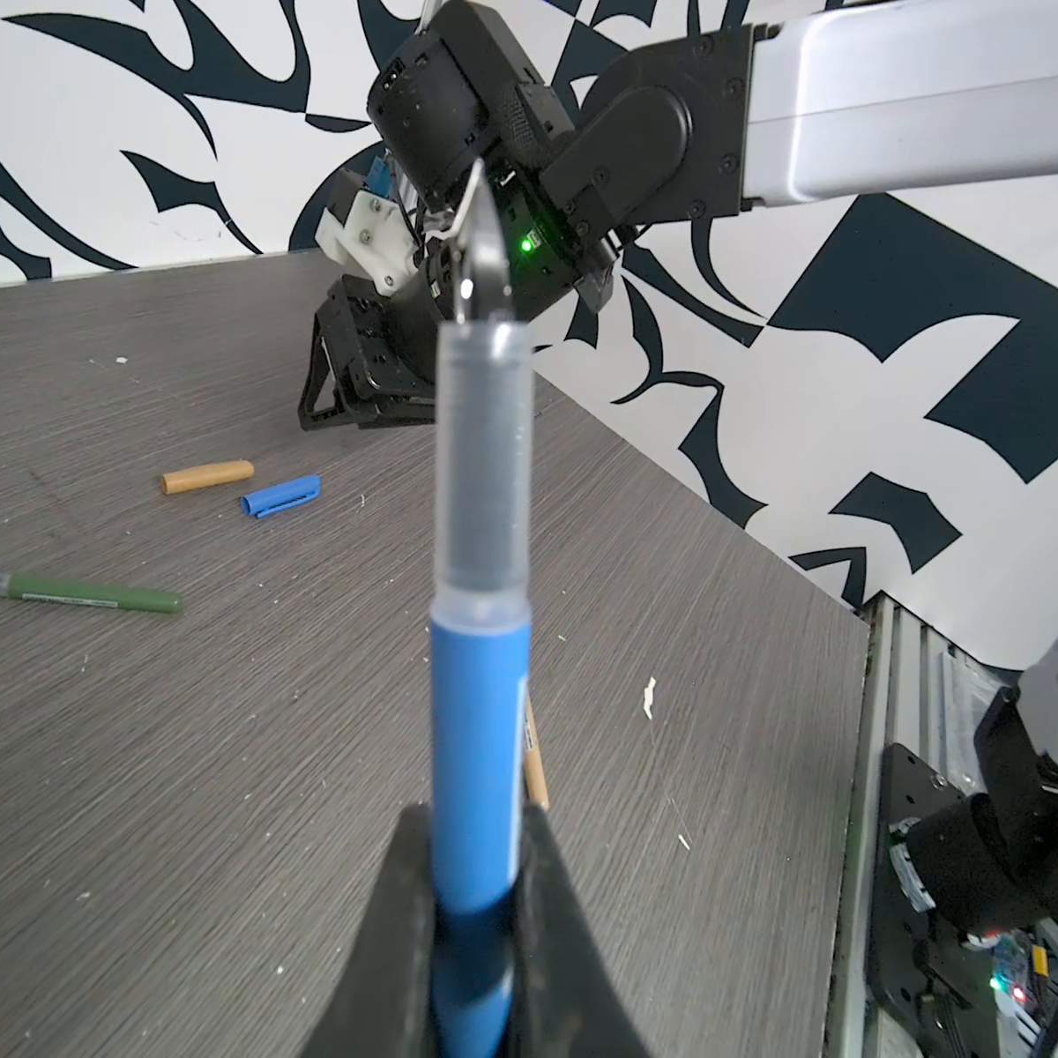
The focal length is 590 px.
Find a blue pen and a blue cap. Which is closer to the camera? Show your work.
Blue pen: pixel (465, 666), depth ≈ 5.8 cm
Blue cap: pixel (295, 494), depth ≈ 41.6 cm
Depths: 5.8 < 41.6
Closer: blue pen
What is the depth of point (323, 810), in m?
0.291
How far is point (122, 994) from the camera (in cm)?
22.2
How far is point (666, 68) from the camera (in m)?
0.217
